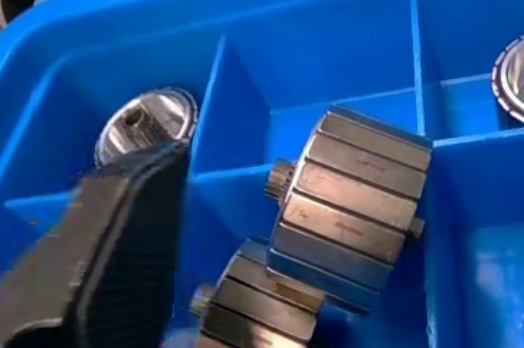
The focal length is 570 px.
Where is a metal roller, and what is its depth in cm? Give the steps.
Pixel: (349, 194)
Edge pixels: (305, 282), (385, 125)
Apparent size = sqrt((385 - 305)^2 + (282 - 125)^2) = 176 px
Real size ≈ 3.5 cm
Distance from the camera = focal length * real size / apparent size = 570 * 3.5 / 176 = 11.3 cm
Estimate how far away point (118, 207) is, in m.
0.07
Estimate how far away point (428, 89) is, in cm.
13.6
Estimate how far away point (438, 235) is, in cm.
12.3
